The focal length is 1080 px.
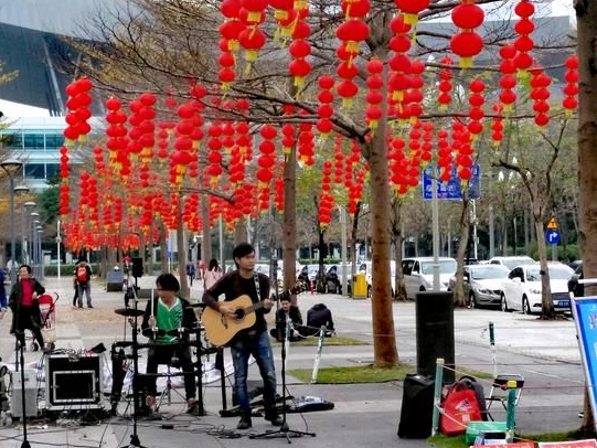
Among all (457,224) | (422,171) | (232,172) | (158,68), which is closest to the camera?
(158,68)

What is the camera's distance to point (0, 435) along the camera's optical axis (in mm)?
10992

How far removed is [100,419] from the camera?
11.8m

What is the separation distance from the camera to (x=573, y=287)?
37.7ft

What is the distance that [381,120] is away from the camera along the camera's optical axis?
15.8m

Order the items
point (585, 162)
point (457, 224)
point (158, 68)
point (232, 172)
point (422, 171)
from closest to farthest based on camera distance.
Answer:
point (585, 162) → point (158, 68) → point (232, 172) → point (422, 171) → point (457, 224)

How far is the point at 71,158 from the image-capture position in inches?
2053

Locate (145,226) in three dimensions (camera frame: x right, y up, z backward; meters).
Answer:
(-5.86, -0.11, -41.27)

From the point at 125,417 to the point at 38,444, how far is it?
1.73m

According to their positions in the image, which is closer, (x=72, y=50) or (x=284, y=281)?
(x=284, y=281)

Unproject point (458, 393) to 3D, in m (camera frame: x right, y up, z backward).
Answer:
(1.55, -1.64, -10.40)

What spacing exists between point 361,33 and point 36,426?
213 inches

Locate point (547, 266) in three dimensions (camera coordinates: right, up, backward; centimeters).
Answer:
(730, -124, -3147)

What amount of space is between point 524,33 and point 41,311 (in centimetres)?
1245

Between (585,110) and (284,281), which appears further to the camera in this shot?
(284,281)

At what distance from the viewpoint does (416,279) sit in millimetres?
41635

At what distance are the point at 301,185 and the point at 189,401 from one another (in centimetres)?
3656

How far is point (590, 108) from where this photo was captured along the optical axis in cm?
990

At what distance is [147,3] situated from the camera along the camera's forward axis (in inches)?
858

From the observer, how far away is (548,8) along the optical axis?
1857 centimetres

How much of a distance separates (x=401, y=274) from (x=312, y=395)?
29244mm

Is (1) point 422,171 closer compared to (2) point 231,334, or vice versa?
(2) point 231,334

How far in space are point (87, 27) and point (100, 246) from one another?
5175cm
